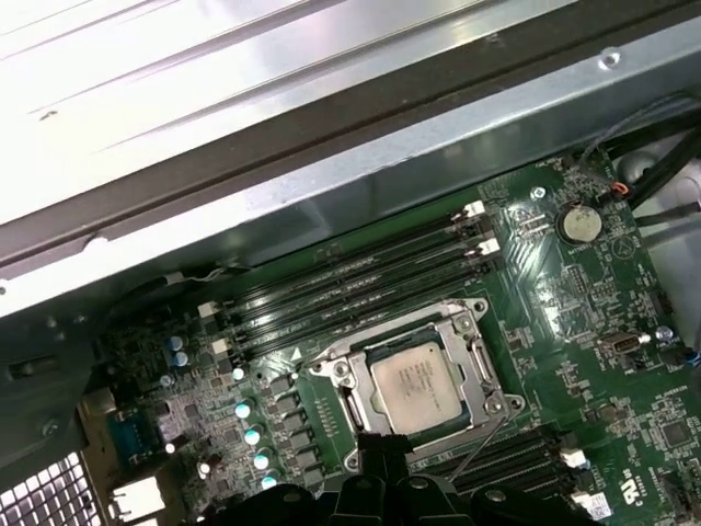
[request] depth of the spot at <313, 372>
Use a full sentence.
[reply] Relative to the camera, the spot at <313, 372> sits at a depth of 24cm.
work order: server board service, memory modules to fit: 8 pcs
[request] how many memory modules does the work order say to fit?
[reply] the work order says to fit 8 pcs.
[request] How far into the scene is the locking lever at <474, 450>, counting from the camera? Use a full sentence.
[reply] The locking lever at <474, 450> lies at roughly 23cm from the camera.
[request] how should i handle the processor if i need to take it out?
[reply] hold it by its edges, avoid touching the contacts
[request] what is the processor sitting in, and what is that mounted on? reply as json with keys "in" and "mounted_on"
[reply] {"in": "metal-framed cpu socket", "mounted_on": "green circuit board"}
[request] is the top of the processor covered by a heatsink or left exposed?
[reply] left exposed
